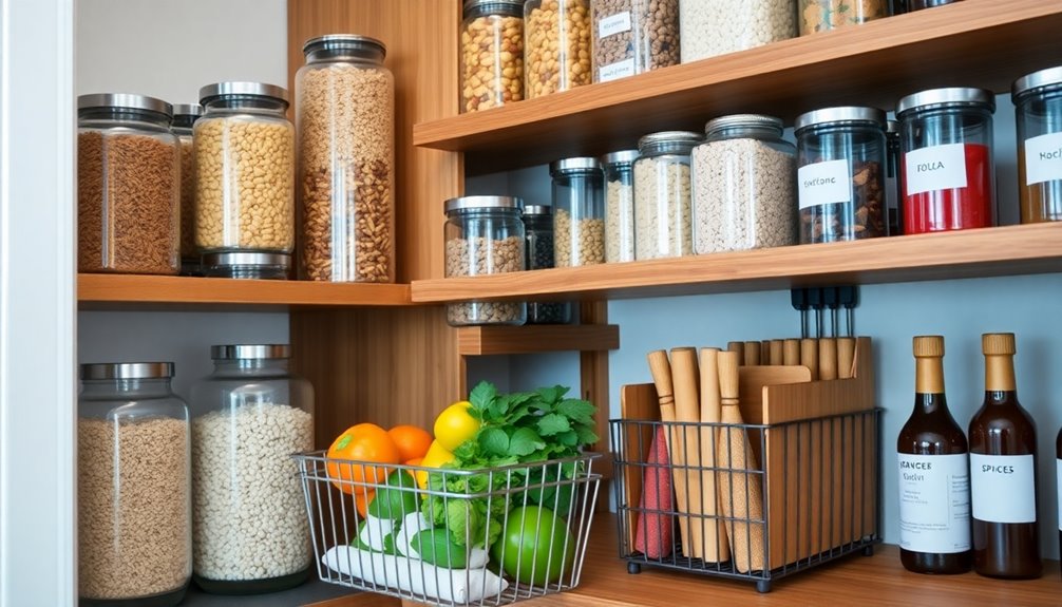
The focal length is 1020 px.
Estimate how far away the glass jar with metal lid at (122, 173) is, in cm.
121.0
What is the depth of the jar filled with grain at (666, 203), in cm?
118.2
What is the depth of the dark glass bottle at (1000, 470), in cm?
107.2
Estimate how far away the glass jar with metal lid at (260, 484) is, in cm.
127.8
